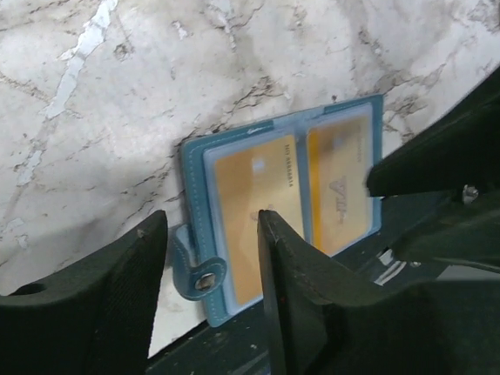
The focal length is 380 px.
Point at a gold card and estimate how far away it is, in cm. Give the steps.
Location: (339, 148)
Endpoints: (339, 122), (340, 250)
Size in pixels = √((340 - 339)² + (250 - 122)²) = 128 px
Real size ≈ 8.6 cm
Distance = focal length × real size / size in pixels = 380 × 8.6 / 128 = 25.5 cm
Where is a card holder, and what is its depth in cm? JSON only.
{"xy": [287, 164], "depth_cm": 21.2}
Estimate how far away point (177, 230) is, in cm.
18.6
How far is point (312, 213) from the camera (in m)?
0.231
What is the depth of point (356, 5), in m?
0.236
